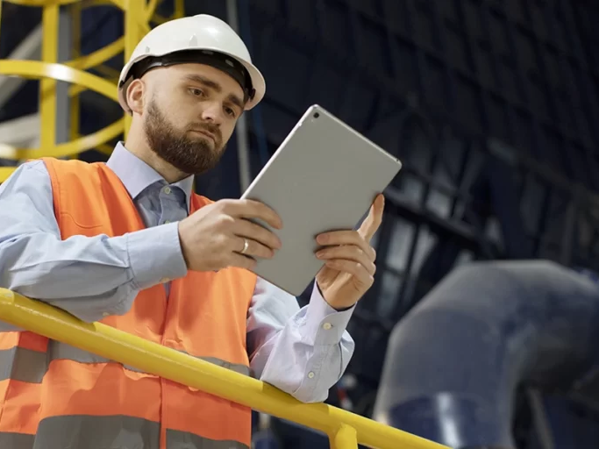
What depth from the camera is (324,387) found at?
2.70 metres

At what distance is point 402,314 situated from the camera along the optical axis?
1399 centimetres

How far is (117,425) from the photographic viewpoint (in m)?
2.30

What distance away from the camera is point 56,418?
7.32 ft

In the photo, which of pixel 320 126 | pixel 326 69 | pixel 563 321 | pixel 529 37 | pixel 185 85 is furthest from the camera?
pixel 529 37

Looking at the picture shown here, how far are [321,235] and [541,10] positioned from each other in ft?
59.8

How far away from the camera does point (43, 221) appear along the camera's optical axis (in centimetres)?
240

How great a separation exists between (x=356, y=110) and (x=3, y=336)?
12.1 m

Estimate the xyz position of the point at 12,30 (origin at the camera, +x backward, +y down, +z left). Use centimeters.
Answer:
(-1032, -216, 319)

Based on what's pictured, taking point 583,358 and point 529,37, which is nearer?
point 583,358

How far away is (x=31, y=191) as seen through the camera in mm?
2456

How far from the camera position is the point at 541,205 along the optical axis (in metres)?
16.0

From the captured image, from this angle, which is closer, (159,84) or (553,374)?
(159,84)

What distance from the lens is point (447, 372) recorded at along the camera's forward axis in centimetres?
786

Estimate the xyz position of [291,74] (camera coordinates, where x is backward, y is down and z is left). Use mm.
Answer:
(-13395, -2125, 113)

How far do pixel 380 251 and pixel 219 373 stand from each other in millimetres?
11342

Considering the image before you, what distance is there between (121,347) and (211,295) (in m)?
0.40

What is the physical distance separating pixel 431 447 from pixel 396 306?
10983 millimetres

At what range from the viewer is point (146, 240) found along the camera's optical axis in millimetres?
2261

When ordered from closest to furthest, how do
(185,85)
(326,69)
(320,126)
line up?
(320,126) → (185,85) → (326,69)

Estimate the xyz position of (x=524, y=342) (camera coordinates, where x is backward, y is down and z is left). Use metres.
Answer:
(-8.63, 1.07, -2.03)

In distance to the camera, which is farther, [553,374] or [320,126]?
[553,374]

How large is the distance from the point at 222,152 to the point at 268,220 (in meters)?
0.57
